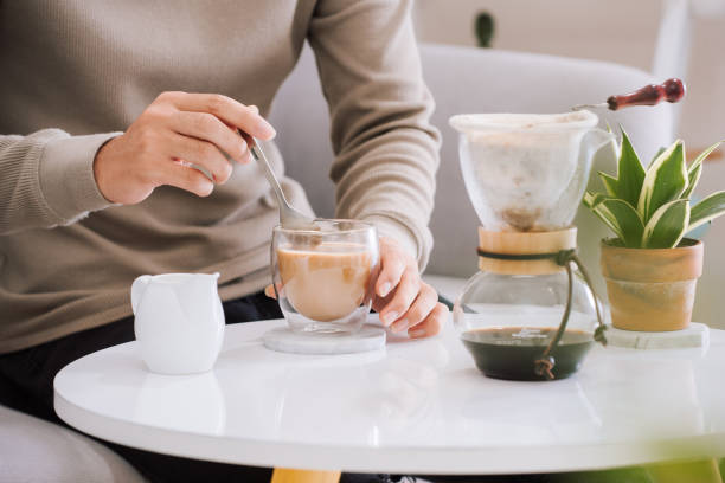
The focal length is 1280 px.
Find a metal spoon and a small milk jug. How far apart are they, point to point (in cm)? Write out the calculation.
Metal spoon: pixel (284, 206), depth ≈ 116.2 cm
Small milk jug: pixel (178, 321), depth ≈ 101.6 cm
Offset in the image plane ≈ 12.2 cm
Depth offset = 116.2 - 101.6 = 14.6 cm
Straight-line distance = √(offset in the image plane² + depth offset²) = √(12.2² + 14.6²) = 19.0 cm
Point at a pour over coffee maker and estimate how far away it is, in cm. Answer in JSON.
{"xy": [527, 243], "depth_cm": 97.6}
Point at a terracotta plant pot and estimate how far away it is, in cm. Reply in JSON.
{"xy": [652, 285], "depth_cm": 109.4}
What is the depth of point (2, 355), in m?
1.331
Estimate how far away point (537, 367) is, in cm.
97.9
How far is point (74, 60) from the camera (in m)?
1.313
